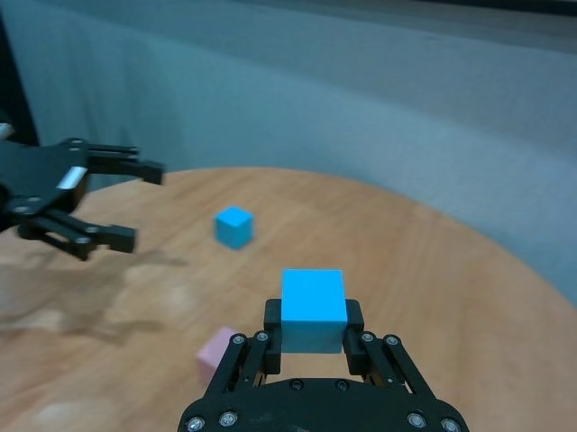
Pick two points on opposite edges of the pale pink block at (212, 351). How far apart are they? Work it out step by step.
Physical size ≈ 3.7 cm
Edges: (198, 376), (226, 328)
Size in the image = √((226 - 198)² + (376 - 328)²) = 56 px
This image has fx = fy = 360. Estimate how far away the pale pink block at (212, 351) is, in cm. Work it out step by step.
Depth = focal length × physical size / size in the image = 360 × 3.7 / 56 = 23.8 cm
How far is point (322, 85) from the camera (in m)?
0.545
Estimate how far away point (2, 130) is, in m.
0.276
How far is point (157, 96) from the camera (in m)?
0.906
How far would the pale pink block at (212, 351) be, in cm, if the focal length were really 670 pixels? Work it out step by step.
Depth = focal length × physical size / size in the image = 670 × 3.7 / 56 = 44.3 cm
